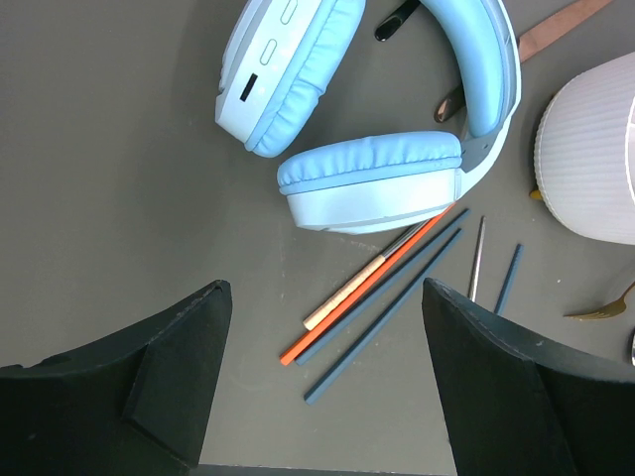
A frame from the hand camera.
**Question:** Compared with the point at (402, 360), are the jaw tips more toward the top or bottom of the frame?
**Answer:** top

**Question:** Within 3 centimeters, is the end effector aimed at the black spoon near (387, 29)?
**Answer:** no

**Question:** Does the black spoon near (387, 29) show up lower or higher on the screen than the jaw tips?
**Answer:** higher

